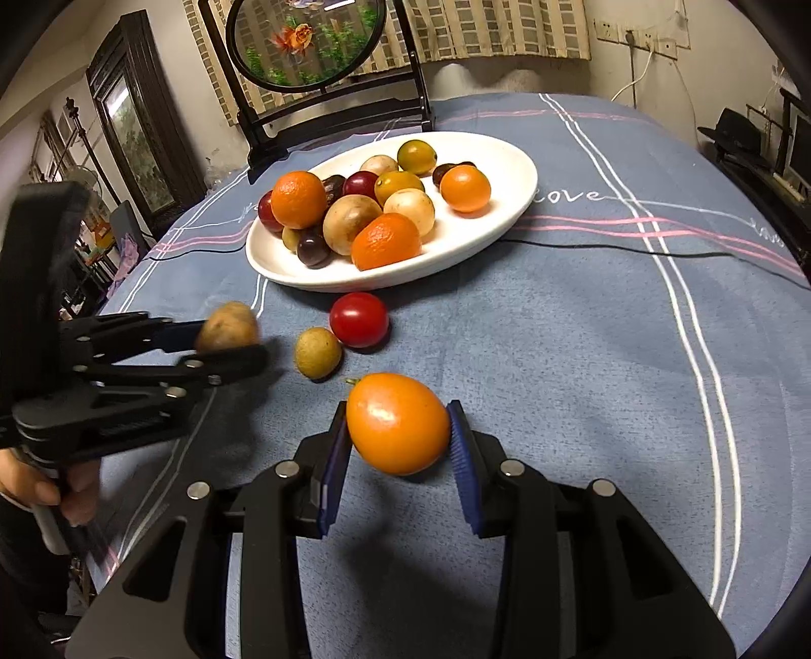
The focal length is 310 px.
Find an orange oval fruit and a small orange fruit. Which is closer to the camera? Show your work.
Orange oval fruit: pixel (398, 424), depth ~ 9.5 cm
Small orange fruit: pixel (390, 239), depth ~ 17.1 cm
Depths: 9.5 < 17.1
Closer: orange oval fruit
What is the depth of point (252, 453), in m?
0.15
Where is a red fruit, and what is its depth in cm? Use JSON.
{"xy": [361, 181], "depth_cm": 24.0}
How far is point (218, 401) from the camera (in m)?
0.18
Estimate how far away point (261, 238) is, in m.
0.26
